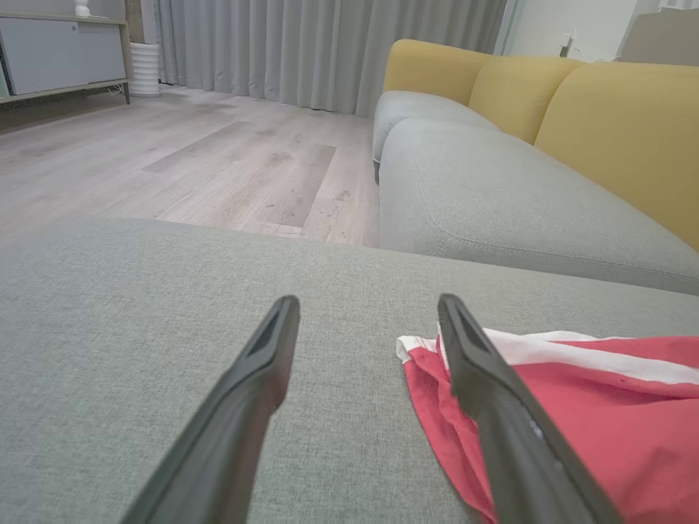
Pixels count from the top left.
Judging by eye, the point at (122, 435) is 17 cm from the camera.
Judging by eye, the pale plank floor at (156, 160) is 161 cm from the camera.
Judging by eye, the point at (74, 38) is 192 cm from the camera.
